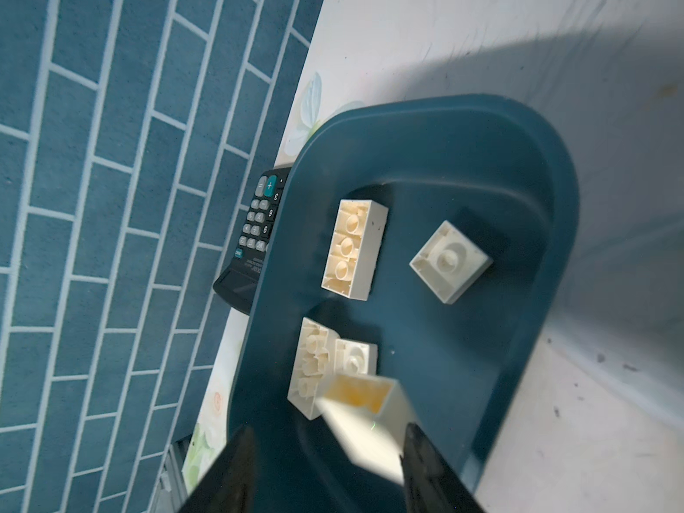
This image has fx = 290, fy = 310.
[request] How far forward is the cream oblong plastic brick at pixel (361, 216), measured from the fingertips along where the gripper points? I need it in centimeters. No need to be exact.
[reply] 14 cm
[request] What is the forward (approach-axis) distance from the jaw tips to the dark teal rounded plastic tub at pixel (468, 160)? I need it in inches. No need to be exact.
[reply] 4 in
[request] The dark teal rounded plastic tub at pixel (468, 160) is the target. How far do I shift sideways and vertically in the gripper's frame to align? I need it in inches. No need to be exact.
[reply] right by 3 in; up by 3 in
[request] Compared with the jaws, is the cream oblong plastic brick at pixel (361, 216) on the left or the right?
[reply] right
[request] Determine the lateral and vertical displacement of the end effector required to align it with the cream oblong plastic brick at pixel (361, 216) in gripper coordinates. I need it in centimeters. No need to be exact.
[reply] right by 3 cm; up by 3 cm
